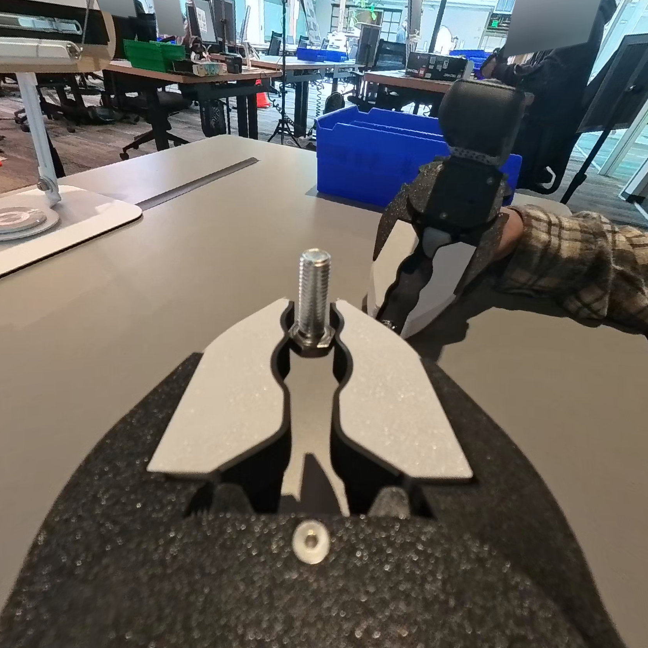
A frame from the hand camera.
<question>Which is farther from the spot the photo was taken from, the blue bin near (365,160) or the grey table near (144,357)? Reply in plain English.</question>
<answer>The blue bin lies farther out.</answer>
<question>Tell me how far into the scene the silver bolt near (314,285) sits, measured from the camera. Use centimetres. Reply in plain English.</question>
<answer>It's about 10.0 centimetres away.</answer>
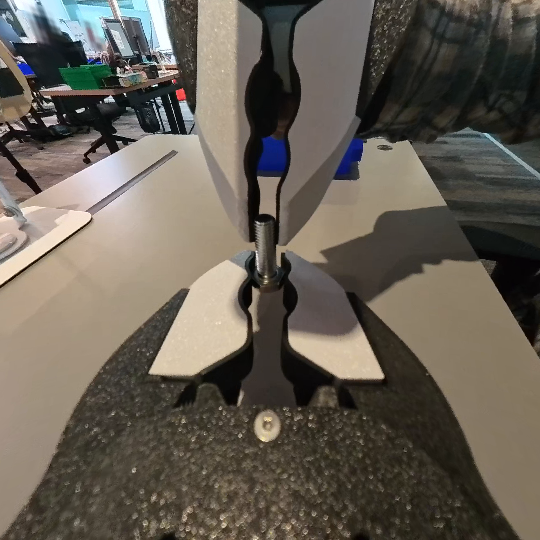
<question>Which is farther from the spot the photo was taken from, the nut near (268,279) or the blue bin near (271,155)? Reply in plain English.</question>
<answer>The blue bin lies farther out.</answer>
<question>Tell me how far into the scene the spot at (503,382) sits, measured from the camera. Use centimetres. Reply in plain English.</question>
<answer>It's about 18.1 centimetres away.</answer>
